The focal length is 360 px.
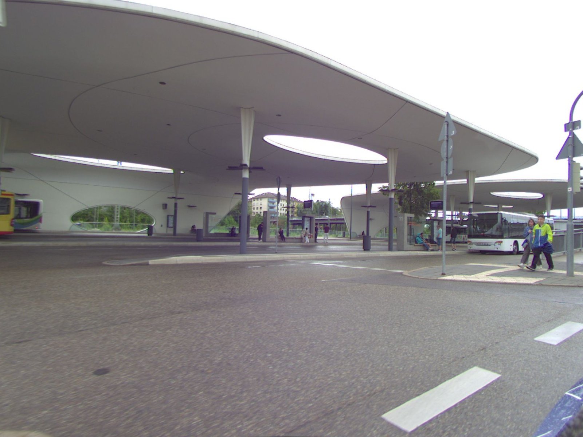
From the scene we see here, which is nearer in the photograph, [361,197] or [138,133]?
[138,133]

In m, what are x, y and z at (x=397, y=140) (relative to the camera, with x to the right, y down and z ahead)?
(6.51, -4.65, 22.33)

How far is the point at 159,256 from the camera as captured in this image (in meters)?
14.5

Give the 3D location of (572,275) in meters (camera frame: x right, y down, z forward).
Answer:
(7.53, 1.47, 9.82)

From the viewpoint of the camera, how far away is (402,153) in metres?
26.5

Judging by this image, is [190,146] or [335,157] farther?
[335,157]

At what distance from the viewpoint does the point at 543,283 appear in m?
8.65

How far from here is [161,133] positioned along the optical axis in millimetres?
22074

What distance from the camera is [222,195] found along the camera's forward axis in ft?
167

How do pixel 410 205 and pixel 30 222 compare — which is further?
pixel 410 205

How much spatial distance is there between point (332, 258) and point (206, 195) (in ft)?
116

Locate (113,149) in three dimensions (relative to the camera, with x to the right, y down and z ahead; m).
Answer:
(-13.56, -5.06, 27.26)

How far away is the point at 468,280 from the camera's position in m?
9.12

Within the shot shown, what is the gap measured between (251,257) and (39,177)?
111ft

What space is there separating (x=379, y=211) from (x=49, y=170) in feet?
184

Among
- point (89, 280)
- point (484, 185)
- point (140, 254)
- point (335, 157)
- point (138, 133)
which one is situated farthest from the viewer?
point (484, 185)

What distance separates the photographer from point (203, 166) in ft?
111

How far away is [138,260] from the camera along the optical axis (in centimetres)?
1262

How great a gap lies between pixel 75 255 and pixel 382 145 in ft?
60.8

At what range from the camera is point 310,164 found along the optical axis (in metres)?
32.5

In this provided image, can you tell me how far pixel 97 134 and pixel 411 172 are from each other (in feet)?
86.0

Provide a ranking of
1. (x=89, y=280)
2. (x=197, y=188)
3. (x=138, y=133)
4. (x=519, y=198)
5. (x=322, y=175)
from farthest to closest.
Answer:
1. (x=519, y=198)
2. (x=197, y=188)
3. (x=322, y=175)
4. (x=138, y=133)
5. (x=89, y=280)

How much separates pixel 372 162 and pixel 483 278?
81.2ft
